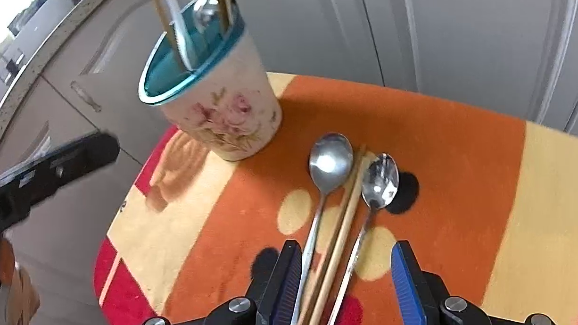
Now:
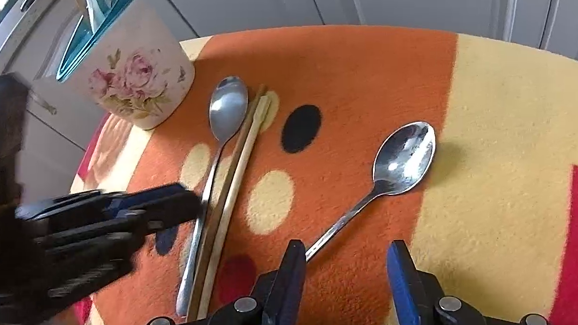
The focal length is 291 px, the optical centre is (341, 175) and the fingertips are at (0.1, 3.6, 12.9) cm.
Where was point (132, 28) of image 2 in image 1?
[239, 68]
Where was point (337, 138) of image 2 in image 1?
[432, 207]
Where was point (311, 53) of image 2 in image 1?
[407, 122]
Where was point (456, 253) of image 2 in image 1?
[512, 309]
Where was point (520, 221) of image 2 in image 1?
[556, 283]
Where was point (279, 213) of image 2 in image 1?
[384, 264]
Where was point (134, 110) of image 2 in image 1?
[225, 143]
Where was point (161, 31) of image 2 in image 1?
[261, 72]
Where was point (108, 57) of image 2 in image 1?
[212, 93]
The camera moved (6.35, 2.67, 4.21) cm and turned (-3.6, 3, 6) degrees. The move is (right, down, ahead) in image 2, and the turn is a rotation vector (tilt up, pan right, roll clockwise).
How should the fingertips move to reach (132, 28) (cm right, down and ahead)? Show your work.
In image 1: (239, 68)
Lens distortion: too large to triangulate
Estimated depth: about 16.7 cm
Right of the camera: about -16.9 cm
Down from the camera: about -11.9 cm
From the fingertips = (right, down, depth) - fingertips = (-16.9, -11.9, 16.7) - (0.1, 3.6, 12.9) = (-17.0, -15.5, 3.8) cm
Between the fingers? no
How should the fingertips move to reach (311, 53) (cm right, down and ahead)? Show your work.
In image 1: (407, 122)
Lens distortion: small
With the camera's turn undone = (407, 122) rotated by (3.6, -3, -6) degrees = (385, 98)
Disparity in x = 385 - 311 = 74 px
Pixels from centre = 385 - 341 = 44 px
Depth = (focal length * move right - pixels from centre * move ahead) / disparity = (291 * 6.35 - 44 * 4.21) / 74 = (1847.85 - 185.24) / 74 = 1662.61 / 74 = 22.5 cm
Right of the camera: about -2.4 cm
Down from the camera: about -10.1 cm
From the fingertips = (right, down, depth) - fingertips = (-2.4, -10.1, 22.5) - (0.1, 3.6, 12.9) = (-2.5, -13.7, 9.6) cm
Between the fingers? no
